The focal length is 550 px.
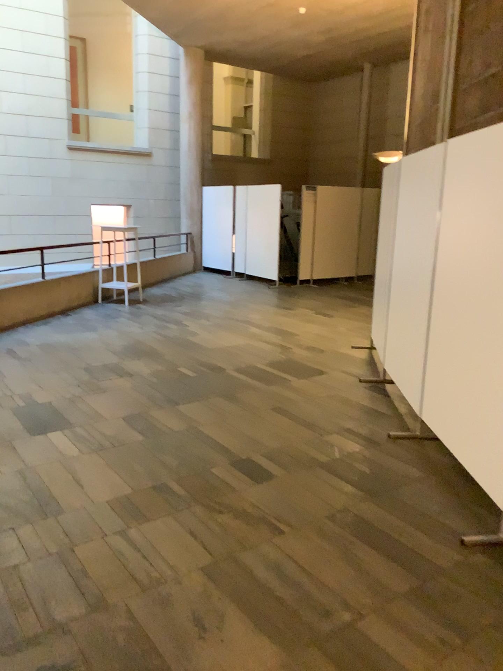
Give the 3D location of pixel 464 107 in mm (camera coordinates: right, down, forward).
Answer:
(1377, -1424, 3580)

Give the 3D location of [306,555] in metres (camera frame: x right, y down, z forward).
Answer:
(0.25, 1.02, 2.48)

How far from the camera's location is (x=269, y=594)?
2.23 metres

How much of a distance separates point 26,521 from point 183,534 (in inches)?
30.4

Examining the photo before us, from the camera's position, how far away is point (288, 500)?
2941mm

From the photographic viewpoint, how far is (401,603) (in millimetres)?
2193

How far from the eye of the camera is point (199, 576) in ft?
7.61

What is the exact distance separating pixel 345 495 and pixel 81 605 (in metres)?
1.47

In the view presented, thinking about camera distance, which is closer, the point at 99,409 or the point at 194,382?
the point at 99,409

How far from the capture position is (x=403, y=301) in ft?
13.9

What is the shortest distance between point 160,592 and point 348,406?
2468 mm

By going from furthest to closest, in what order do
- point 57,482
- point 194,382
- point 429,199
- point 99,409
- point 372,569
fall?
point 194,382 → point 99,409 → point 429,199 → point 57,482 → point 372,569

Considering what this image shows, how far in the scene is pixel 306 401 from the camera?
444 centimetres

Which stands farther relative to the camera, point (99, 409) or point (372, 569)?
point (99, 409)

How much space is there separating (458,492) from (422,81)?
128 inches

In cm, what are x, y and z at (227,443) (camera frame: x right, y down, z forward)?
(-15, 75, 362)

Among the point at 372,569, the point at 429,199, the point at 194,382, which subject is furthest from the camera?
the point at 194,382

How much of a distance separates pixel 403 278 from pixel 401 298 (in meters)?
0.18

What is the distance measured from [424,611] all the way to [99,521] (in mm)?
1518

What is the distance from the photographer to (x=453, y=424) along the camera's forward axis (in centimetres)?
319

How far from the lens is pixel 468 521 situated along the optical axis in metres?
2.79

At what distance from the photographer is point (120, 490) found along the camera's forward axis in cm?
300
